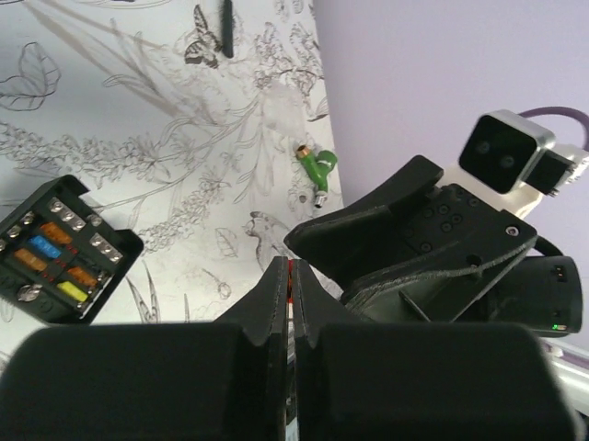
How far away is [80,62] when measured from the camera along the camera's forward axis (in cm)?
31.5

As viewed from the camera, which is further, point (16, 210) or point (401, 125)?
point (401, 125)

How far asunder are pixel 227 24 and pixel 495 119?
0.396 m

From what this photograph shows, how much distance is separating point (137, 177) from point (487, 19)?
686 mm

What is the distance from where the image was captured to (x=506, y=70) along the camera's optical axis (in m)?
0.661

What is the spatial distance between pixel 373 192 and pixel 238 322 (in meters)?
0.156

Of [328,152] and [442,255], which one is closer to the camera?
[442,255]

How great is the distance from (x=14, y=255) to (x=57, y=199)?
0.159ft

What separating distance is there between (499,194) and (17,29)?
0.374 m

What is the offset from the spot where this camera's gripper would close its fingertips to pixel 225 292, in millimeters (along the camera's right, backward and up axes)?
(-78, -289, -68)

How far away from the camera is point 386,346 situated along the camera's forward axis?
0.033 metres

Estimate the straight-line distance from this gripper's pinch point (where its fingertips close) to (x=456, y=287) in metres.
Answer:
0.111

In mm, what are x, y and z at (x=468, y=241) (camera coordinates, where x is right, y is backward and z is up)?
(94, -193, -10)

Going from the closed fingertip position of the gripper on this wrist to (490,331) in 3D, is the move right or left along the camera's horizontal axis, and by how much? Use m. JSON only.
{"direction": "right", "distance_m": 0.025}

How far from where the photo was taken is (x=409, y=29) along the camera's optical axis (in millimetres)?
717

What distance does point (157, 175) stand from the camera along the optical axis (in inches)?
14.65

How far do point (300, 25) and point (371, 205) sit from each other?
24.28 inches

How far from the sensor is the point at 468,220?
0.722ft

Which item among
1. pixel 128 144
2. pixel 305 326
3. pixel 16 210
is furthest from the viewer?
pixel 128 144

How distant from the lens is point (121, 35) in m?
0.352

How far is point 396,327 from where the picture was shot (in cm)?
3.5

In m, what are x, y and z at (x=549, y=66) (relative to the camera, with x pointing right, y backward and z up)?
(0.453, -0.633, 0.276)

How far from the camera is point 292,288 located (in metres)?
0.108

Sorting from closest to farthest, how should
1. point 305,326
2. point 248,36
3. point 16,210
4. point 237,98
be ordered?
1. point 305,326
2. point 16,210
3. point 237,98
4. point 248,36

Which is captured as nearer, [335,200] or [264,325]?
[264,325]

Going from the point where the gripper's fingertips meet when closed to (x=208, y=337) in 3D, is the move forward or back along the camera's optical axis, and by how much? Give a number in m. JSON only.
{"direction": "back", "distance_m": 0.116}

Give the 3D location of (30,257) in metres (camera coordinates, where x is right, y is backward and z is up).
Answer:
(-0.176, -0.237, -0.024)
